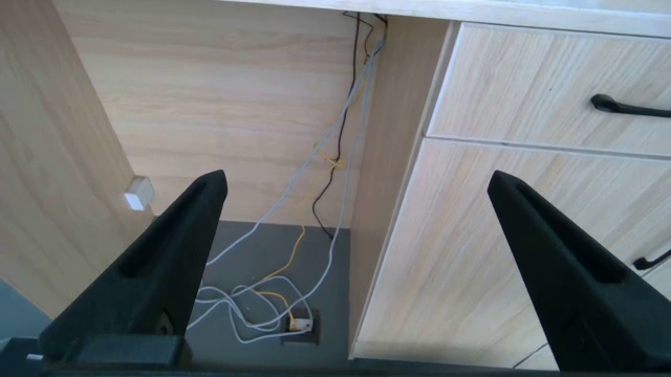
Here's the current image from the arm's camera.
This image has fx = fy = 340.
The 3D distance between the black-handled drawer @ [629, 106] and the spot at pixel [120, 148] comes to 117 centimeters.
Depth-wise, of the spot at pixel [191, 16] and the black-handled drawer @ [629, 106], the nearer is the black-handled drawer @ [629, 106].
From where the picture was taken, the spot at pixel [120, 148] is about 105 centimeters away.
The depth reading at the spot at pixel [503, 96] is 34 centimeters.
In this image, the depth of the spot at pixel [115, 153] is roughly 104 centimeters.
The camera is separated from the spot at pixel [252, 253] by 121 centimeters.
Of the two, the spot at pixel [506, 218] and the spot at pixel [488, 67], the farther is the spot at pixel [488, 67].
